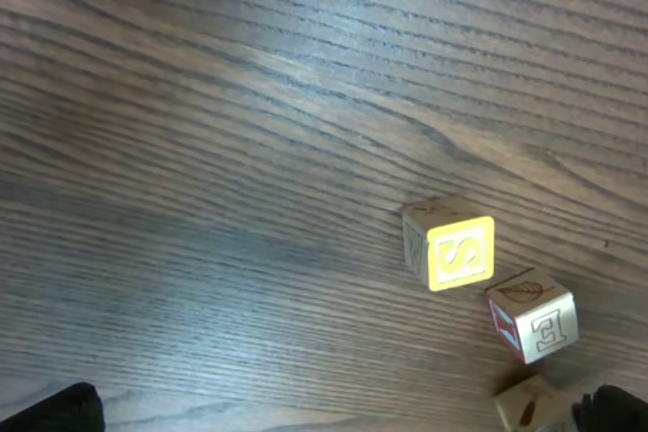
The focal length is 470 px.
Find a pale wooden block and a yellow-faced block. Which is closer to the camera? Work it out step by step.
Pale wooden block: at (530, 302), depth ≈ 22.1 cm
Yellow-faced block: at (447, 233), depth ≈ 18.8 cm
Comparison: 18.8 < 22.1
Closer to the camera: yellow-faced block
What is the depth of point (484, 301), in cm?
24.5
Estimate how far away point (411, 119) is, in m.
0.199
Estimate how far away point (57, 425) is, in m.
0.079
